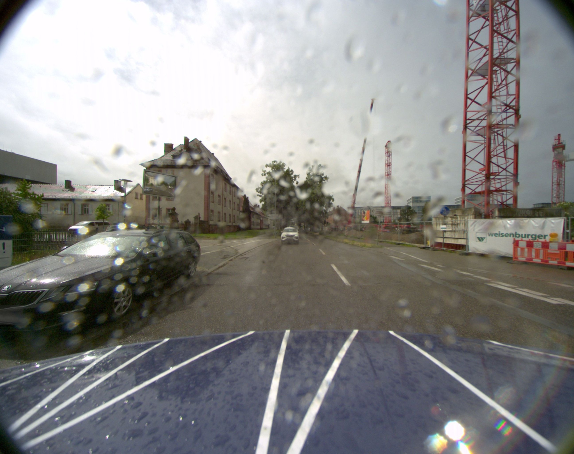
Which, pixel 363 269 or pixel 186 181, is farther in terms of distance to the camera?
pixel 186 181

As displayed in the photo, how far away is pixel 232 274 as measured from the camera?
7.25 meters

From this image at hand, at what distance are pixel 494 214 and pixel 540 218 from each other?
1.98m

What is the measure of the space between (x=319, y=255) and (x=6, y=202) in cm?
1301

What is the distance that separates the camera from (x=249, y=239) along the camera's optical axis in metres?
24.5

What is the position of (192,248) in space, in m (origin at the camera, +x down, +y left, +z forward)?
(0.61, 3.02, 6.38)

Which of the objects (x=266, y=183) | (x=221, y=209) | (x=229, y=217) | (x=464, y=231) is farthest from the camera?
(x=229, y=217)

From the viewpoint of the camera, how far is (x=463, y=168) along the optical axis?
15.5m

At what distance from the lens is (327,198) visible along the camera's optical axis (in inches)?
1612

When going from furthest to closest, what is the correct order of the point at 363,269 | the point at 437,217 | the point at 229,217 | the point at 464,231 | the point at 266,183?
the point at 229,217
the point at 266,183
the point at 437,217
the point at 464,231
the point at 363,269

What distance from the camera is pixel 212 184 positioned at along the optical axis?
3636 centimetres

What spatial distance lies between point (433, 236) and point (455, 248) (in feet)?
5.55

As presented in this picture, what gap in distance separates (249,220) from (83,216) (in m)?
41.2

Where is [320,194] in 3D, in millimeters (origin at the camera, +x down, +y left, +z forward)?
(-8236, -7673, 48427)

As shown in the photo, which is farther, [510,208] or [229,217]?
[229,217]

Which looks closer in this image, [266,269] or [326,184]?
[266,269]

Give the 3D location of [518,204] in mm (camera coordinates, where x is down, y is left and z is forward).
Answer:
(-1646, -15514, 13583)

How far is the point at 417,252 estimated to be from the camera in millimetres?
13406

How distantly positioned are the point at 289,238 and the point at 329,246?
3.80m

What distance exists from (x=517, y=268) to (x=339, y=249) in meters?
8.91

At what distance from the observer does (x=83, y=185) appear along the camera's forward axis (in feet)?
125

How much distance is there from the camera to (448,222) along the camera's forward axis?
12.4m

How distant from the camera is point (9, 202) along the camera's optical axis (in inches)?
289
